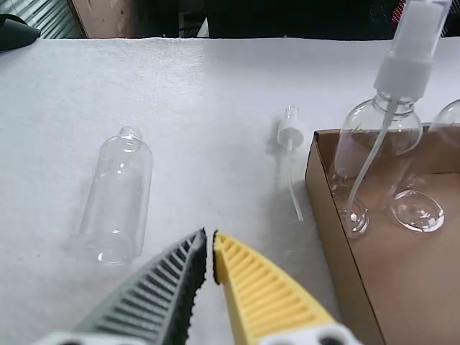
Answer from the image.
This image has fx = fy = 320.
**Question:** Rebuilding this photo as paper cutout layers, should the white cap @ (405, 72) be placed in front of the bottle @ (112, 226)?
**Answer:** yes

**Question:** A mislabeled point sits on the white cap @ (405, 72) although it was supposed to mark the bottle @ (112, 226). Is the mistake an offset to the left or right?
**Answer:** right

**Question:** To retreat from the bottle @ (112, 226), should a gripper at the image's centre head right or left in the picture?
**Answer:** right

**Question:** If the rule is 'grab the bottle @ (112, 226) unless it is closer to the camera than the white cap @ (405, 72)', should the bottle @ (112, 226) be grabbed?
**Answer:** yes

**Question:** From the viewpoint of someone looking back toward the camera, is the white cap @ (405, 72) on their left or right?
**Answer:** left

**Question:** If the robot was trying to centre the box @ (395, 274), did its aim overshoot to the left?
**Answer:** yes

